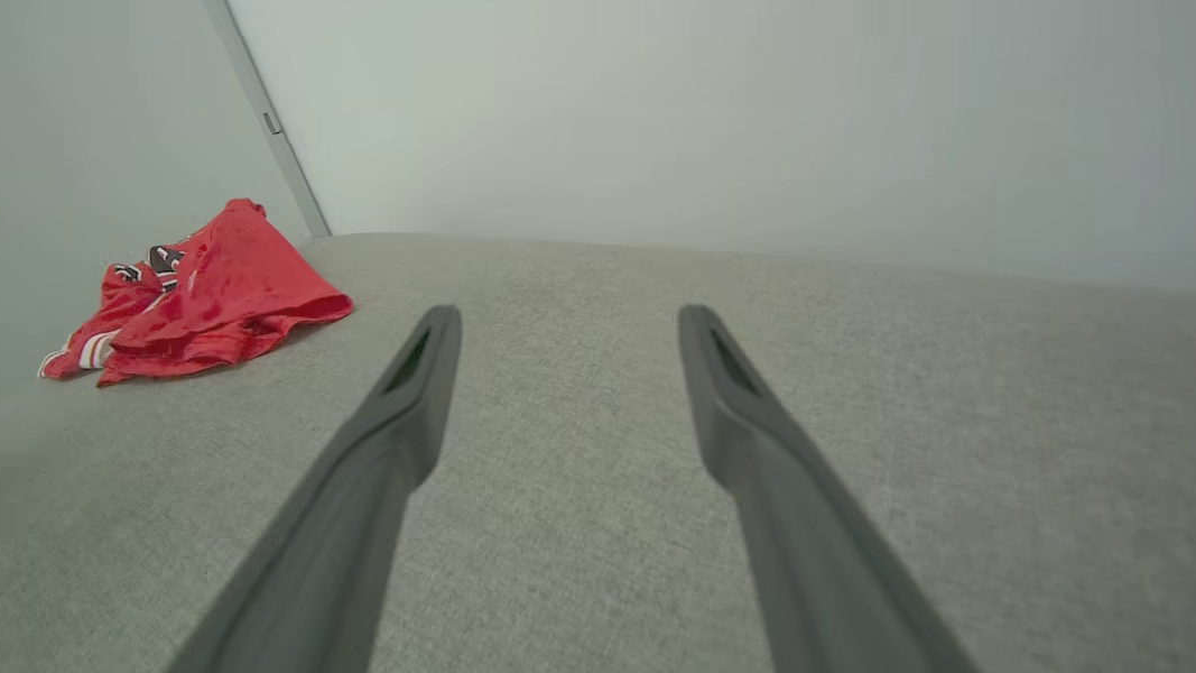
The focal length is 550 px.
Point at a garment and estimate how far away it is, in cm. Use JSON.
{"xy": [219, 301], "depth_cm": 40.5}
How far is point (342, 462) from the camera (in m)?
0.072
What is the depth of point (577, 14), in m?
0.533
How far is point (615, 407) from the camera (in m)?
0.245
